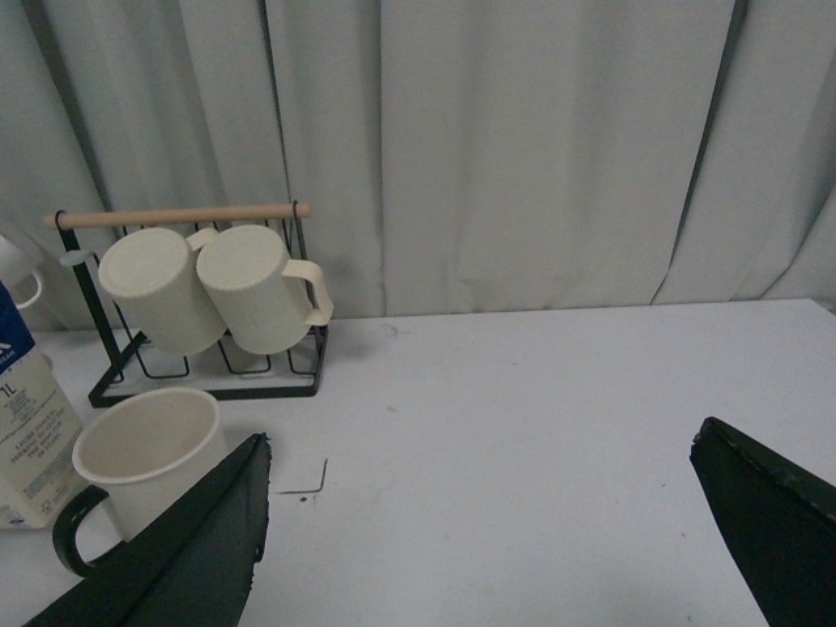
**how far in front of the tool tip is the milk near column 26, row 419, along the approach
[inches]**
6.9

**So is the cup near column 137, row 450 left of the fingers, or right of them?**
left

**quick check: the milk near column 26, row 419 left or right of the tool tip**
left

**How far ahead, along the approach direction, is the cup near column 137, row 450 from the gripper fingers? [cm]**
21.6

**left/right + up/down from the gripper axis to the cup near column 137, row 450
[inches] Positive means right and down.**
[-8.8, 8.5]

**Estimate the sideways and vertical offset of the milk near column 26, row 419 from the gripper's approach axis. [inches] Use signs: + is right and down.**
[-10.2, 5.9]

